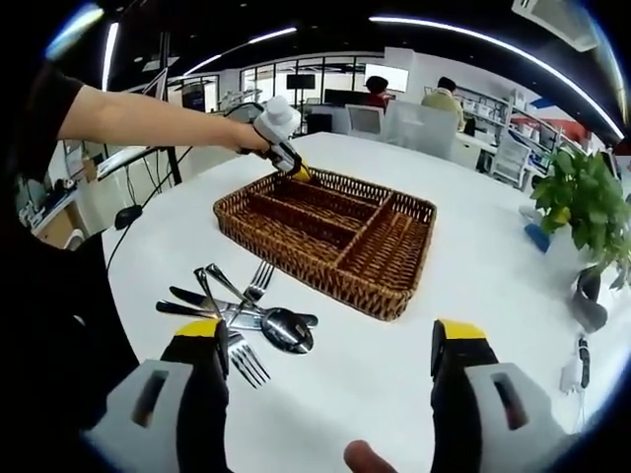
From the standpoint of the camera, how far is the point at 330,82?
4.44m

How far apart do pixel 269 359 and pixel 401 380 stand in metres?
0.14

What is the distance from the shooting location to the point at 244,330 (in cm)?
20.6

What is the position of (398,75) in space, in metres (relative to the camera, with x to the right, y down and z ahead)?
(1.020, -2.168, 2.218)

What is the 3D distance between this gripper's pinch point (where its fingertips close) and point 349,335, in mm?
112

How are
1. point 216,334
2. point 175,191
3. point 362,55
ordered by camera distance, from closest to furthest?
point 216,334, point 175,191, point 362,55

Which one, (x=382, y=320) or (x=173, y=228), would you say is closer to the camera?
(x=382, y=320)

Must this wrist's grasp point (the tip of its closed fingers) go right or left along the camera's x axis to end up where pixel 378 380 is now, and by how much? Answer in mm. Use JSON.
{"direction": "right", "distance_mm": 42}

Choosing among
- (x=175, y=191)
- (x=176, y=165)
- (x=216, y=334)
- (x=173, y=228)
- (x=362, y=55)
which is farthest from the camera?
(x=362, y=55)

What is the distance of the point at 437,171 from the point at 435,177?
8.6cm

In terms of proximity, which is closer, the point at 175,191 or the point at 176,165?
the point at 175,191

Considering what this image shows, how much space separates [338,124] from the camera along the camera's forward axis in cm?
383.4

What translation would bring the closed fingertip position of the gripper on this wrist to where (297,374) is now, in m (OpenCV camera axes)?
(-0.041, 0.091, 0.042)

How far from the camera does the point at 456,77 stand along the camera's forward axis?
9.405 ft

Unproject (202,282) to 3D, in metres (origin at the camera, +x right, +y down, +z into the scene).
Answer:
(-0.179, 0.077, 0.256)

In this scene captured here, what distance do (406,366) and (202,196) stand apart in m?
0.56

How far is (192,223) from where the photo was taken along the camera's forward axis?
37.6cm

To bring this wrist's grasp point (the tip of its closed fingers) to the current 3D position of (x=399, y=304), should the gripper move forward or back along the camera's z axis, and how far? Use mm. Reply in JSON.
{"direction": "forward", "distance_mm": 83}

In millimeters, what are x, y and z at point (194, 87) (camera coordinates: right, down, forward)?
(-3734, -4022, 3974)

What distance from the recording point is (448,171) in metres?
0.74

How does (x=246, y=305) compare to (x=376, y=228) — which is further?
(x=376, y=228)

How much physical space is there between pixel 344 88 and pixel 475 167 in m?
3.85

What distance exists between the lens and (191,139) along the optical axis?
0.29 m

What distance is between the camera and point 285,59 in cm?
425.4

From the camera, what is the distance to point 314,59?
4.18 metres

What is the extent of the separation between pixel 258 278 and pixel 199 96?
21.429 feet

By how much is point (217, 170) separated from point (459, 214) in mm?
752
